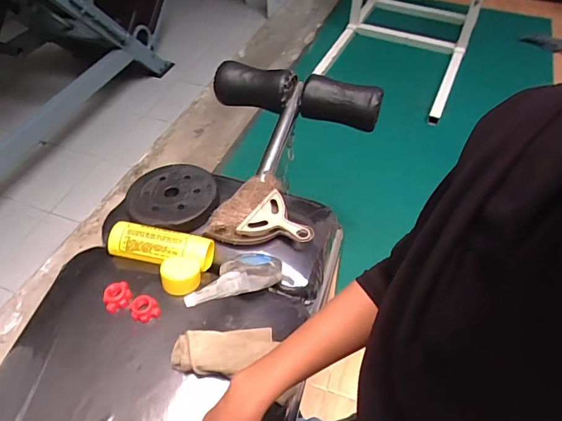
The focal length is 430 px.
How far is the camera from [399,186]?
1.99 meters

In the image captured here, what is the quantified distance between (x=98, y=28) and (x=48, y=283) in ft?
4.49

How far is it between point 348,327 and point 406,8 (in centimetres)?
215.9

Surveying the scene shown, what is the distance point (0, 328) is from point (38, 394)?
2.880 ft

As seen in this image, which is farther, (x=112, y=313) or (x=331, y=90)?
(x=331, y=90)

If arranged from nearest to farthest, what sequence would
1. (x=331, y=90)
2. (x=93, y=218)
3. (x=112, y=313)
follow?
(x=112, y=313) < (x=331, y=90) < (x=93, y=218)

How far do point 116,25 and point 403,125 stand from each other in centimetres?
147.9

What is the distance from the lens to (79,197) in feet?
6.65

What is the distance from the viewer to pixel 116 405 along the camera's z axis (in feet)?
2.03

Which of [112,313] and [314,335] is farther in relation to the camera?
[112,313]

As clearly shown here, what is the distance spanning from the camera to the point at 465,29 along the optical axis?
78.77 inches

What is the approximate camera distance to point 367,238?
79.78 inches

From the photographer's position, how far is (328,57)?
2091 millimetres

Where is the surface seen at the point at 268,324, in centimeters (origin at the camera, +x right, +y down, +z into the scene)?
(-2.1, 18.6, 70.0)

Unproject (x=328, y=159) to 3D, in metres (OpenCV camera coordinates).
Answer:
(0.193, -0.208, 1.749)

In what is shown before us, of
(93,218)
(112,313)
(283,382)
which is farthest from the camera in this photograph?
(93,218)

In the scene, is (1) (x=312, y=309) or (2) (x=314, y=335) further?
(1) (x=312, y=309)

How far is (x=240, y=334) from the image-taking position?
2.155 ft

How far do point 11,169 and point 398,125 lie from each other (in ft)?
5.56

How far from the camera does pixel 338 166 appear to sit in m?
1.80

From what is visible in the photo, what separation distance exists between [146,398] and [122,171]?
169.3 centimetres

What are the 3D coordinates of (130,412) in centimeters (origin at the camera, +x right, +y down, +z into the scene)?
(-21.2, 28.4, 60.6)

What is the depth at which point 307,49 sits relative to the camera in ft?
7.01
